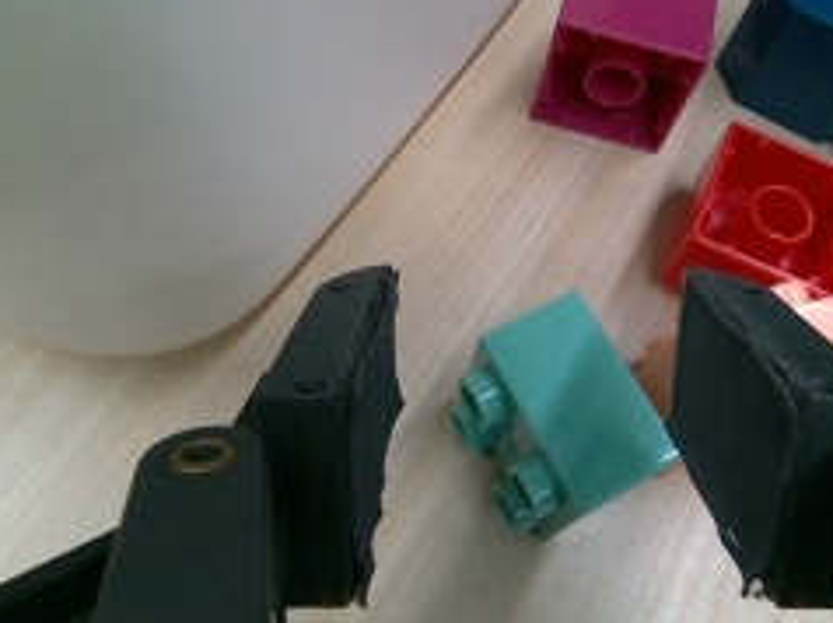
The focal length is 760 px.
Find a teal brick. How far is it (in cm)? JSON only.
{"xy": [568, 407], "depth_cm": 11.6}
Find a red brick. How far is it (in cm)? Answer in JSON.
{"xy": [771, 211], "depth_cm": 15.4}
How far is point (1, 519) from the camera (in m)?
0.130
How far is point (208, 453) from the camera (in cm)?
7.2
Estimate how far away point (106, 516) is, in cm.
13.2
